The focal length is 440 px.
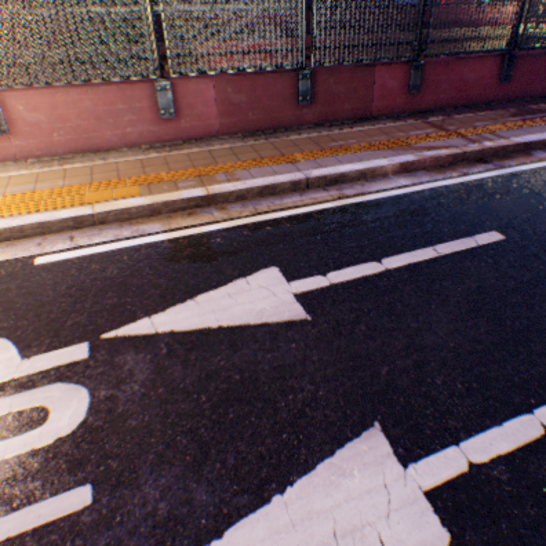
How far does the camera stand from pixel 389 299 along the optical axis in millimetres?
4168

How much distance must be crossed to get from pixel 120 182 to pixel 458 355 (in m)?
4.79

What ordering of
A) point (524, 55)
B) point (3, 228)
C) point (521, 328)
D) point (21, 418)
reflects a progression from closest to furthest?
1. point (21, 418)
2. point (521, 328)
3. point (3, 228)
4. point (524, 55)

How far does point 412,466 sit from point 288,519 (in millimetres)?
834

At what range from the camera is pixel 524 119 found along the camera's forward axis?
8111 mm

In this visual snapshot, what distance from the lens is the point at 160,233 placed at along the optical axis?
17.6 ft

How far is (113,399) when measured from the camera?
3419 mm

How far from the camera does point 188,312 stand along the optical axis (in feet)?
13.7

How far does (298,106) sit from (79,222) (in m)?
4.26

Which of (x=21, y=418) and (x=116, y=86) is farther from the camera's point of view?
(x=116, y=86)

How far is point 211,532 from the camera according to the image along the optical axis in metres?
2.62

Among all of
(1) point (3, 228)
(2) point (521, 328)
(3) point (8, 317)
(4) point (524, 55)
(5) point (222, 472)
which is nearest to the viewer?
(5) point (222, 472)

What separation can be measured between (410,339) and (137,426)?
2.21 m

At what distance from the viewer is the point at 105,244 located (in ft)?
17.1

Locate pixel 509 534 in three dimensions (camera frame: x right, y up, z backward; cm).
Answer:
(133, -144, -248)

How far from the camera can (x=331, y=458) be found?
2.92 meters

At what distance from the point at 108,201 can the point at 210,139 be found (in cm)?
241

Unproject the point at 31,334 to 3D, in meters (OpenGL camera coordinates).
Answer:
(-2.05, -0.50, -4.04)

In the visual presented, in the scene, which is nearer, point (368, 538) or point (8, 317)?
point (368, 538)

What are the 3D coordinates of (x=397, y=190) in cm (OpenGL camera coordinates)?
(180, 120, -611)

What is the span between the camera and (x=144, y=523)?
270 cm

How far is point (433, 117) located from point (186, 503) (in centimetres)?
798

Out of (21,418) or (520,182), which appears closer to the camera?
(21,418)
